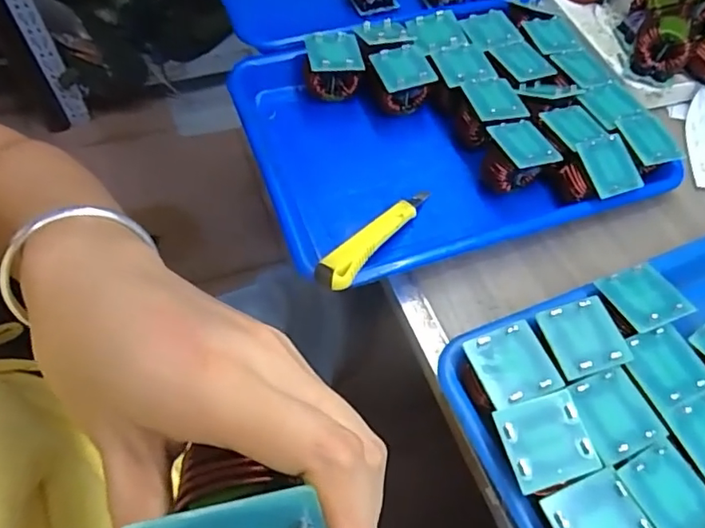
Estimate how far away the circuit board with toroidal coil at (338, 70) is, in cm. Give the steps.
Edges: (334, 30), (334, 102)
Physical span across the view ≈ 6.3 cm
Span in pixels = 102 − 30 = 72 px
Focal length ≈ 550 px
Distance = focal length × physical span / span in pixels = 550 × 6.3 / 72 = 48.1 cm
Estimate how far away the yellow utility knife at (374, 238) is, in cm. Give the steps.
Edges: (421, 192), (329, 288)
Physical span across the view ≈ 9.7 cm
Span in pixels = √((421 − 329)² + (288 − 192)²) = 133 px
Distance = focal length × physical span / span in pixels = 550 × 9.7 / 133 = 40.1 cm
